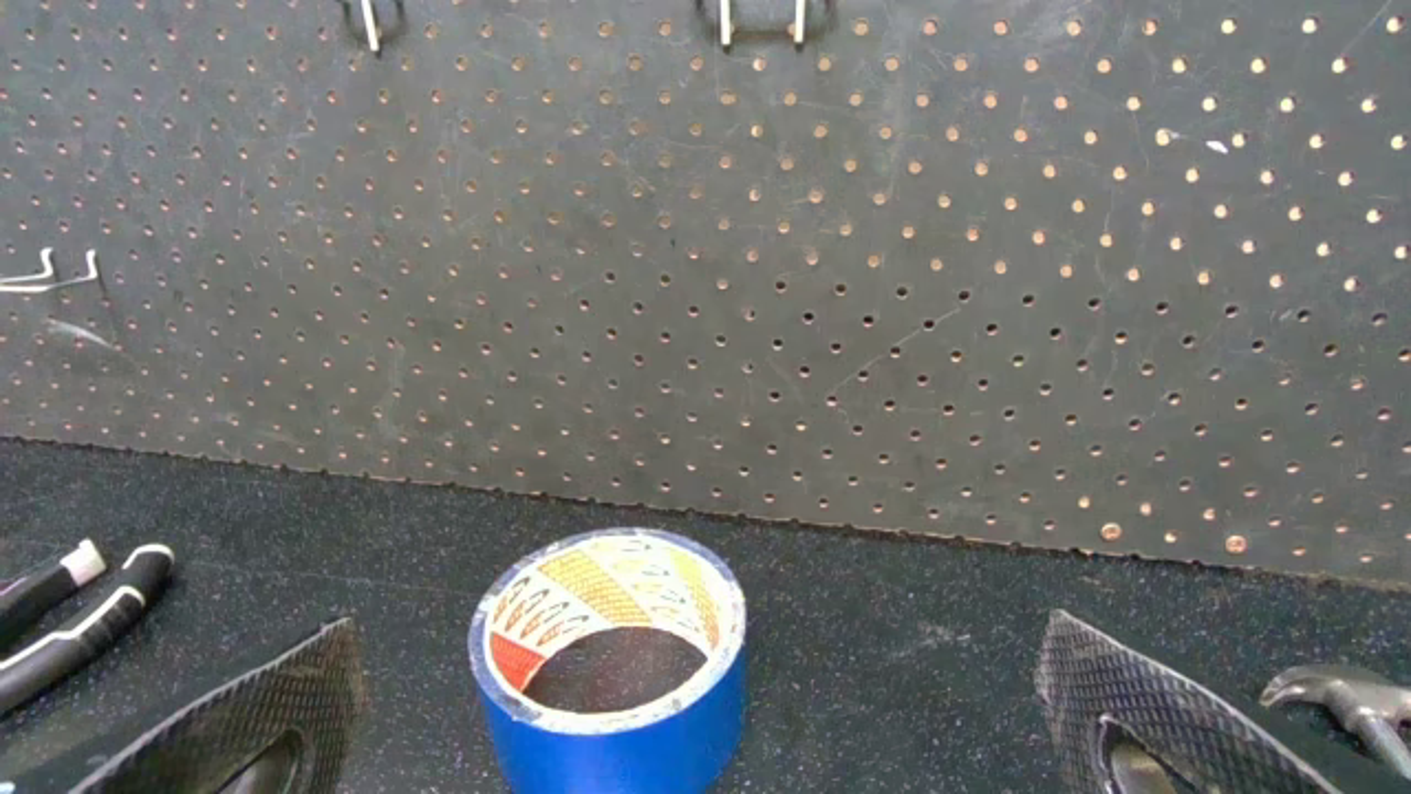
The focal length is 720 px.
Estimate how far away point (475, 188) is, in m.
0.32
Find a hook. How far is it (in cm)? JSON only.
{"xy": [36, 287], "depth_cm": 39.1}
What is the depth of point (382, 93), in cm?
31.6
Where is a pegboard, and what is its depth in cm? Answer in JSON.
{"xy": [942, 274], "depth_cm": 29.6}
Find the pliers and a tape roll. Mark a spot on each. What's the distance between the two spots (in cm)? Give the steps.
Pliers: pixel (76, 642), depth: about 28.7 cm
Tape roll: pixel (609, 618), depth: about 29.6 cm
Offset in the image plane: about 21.3 cm
Depth offset = 29.6 - 28.7 = 0.9 cm
Distance = sqrt(offset in the image plane^2 + depth offset^2) = sqrt(21.3^2 + 0.9^2) = 21.3 cm
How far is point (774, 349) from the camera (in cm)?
32.2
